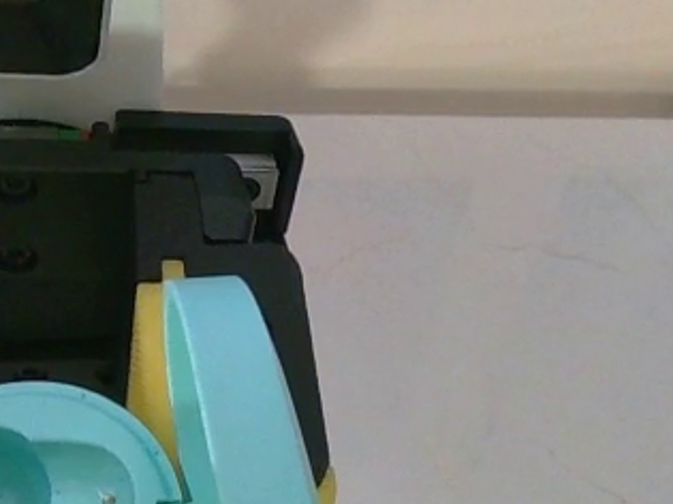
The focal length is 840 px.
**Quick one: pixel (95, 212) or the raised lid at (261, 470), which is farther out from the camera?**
Pixel (95, 212).

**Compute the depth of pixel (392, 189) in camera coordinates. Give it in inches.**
27.8 inches.

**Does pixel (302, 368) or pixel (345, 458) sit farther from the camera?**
Pixel (345, 458).

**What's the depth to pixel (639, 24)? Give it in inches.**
32.5 inches.

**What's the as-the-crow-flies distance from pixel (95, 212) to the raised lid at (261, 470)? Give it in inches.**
3.2 inches.

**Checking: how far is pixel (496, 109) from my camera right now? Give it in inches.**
34.4 inches.

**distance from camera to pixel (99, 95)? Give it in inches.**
5.9 inches.

